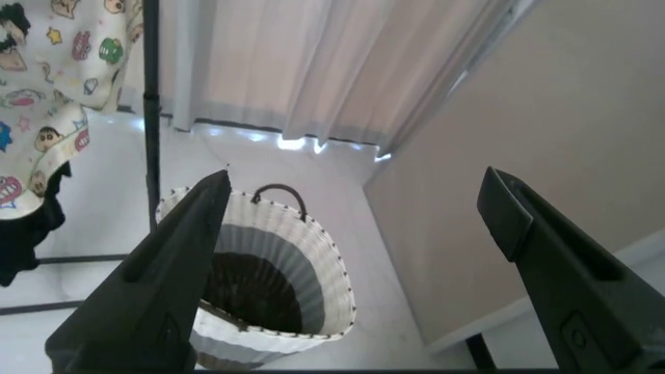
point (437, 201) camera range - 1.302 m.
estimated depth of point (421, 331) - 1.306 m.
distance to point (88, 241) minus distance to point (32, 305) - 0.163 m.
d(point (437, 201), point (378, 292)) - 0.435 m.
point (153, 210) depth (from camera) - 0.810 m.
3D distance between point (32, 305) and point (88, 241) - 0.227 m.
closer to viewer point (259, 300) vs point (378, 292) - Point (259, 300).
